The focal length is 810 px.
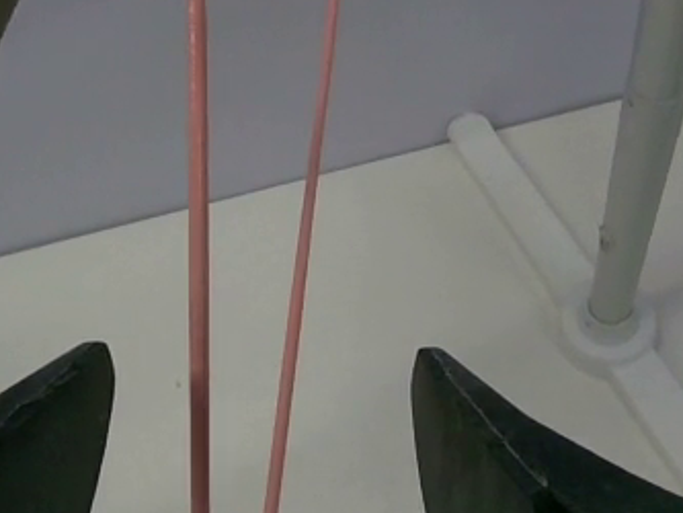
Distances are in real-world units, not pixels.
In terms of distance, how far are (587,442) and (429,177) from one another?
8.80 inches

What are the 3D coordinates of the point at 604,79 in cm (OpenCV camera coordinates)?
(19.1, -13.0, 60.3)

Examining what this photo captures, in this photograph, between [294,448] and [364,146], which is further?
[364,146]

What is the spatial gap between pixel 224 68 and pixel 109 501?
30.0 centimetres

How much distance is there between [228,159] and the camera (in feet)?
1.977

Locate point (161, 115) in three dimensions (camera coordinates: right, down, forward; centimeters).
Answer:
(-12.6, -9.7, 55.3)

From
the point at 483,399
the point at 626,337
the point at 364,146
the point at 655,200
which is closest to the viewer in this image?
the point at 483,399

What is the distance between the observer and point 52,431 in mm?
109

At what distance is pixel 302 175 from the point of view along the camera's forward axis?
63.3cm

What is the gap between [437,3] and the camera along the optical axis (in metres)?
0.516

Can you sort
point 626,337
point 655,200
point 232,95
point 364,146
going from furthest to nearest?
1. point 364,146
2. point 232,95
3. point 626,337
4. point 655,200

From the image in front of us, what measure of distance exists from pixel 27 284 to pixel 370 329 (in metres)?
0.280

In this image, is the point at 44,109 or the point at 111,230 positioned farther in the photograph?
the point at 111,230

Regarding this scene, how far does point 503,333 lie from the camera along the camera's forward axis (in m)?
0.547

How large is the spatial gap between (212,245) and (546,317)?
251 mm

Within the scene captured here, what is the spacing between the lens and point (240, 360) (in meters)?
0.568

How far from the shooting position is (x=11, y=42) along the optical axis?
18.90 inches

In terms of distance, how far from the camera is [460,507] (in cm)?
10.7

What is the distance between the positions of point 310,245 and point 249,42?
0.159m

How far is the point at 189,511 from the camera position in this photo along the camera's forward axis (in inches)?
20.42

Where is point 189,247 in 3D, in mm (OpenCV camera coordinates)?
(-115, -7, 602)

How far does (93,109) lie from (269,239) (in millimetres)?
161

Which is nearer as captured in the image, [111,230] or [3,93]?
[3,93]
